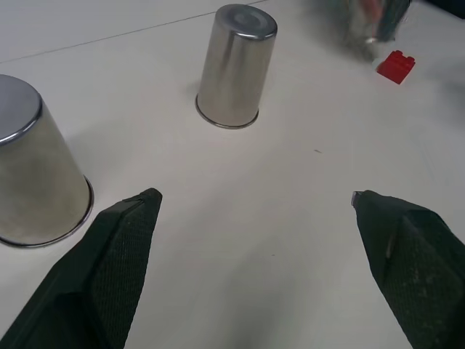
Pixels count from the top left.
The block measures 3 cm across.
